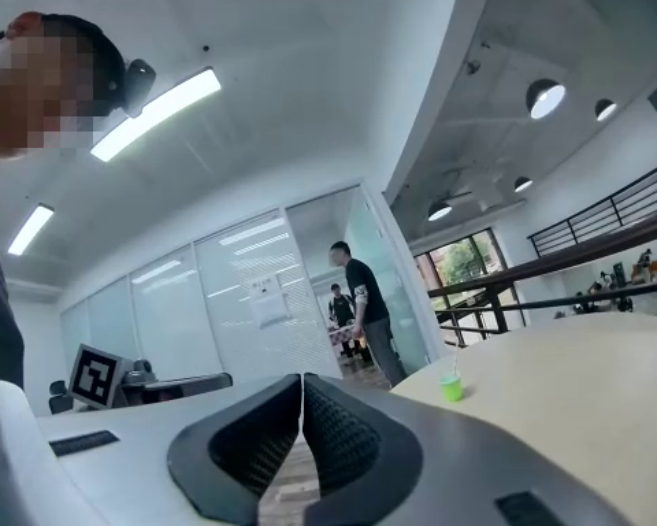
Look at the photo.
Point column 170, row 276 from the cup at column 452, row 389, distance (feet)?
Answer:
8.6 ft
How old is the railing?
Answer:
Can't tell from the photo
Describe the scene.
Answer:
This is a wide-angle view of a bright indoor space, with a gripper's dark jaws in the foreground. Glass partitions and an open doorway are in the middle, with people standing there, and another person's blurred face is at the upper left. On the right are a pale tabletop, dark railings and a window with greenery outside.
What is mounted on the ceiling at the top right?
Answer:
Round hanging lamps
